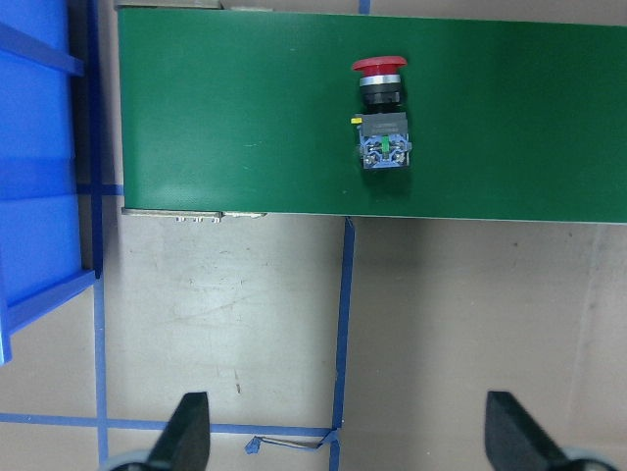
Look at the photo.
the red-capped button near (384, 64) lateral offset from the fingertips: 4 cm right
end effector to the red-capped button near (384, 64) axial: 20 cm
Vertical end effector aim correction toward the red-capped button near (384, 64) (wrist cam): up
